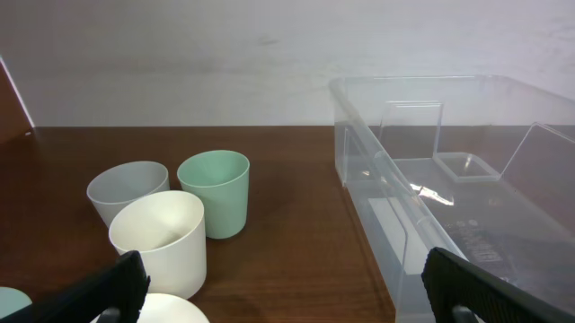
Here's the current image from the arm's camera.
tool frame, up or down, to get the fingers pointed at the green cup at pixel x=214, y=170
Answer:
down
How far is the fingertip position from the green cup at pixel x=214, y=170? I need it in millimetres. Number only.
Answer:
274
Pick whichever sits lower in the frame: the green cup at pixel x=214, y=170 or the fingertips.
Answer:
the fingertips
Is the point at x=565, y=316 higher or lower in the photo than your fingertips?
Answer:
lower
